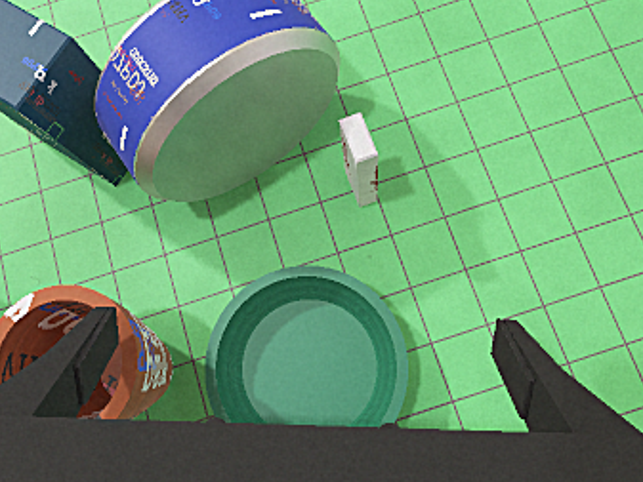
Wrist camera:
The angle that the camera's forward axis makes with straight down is 14 deg.
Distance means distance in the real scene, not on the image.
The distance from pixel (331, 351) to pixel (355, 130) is 8.5 centimetres.
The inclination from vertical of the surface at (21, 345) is 6 deg.
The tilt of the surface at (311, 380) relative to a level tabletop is 0 deg.
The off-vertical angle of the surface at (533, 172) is 90 deg.
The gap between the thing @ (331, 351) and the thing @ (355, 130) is 3.0 centimetres.
